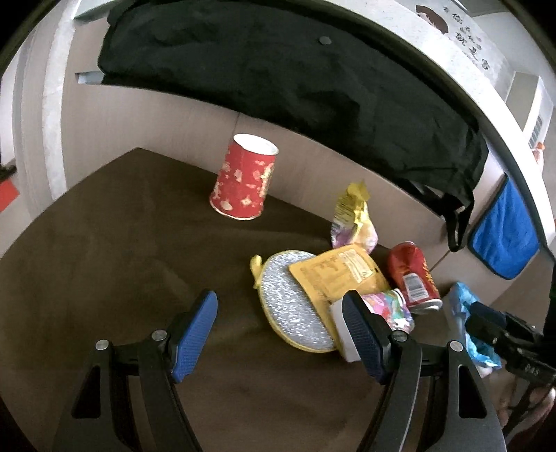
Prompt: Need to know if the upturned red paper cup at <243, 181> is further from the camera than the dark brown table at <104, 243>. True or false?
Response: true

Prompt: How far would I have to move to get from the round silver foil lid at <292, 306> to the spot at <156, 225> in a straight line?
Response: around 5.9 inches

Prompt: Estimate depth: the spot at <156, 225>.
Response: around 7.4 inches

Prompt: Measure the straight-line distance from the dark brown table at <104, 243> to the upturned red paper cup at <243, 181>.
Response: around 6.0 inches

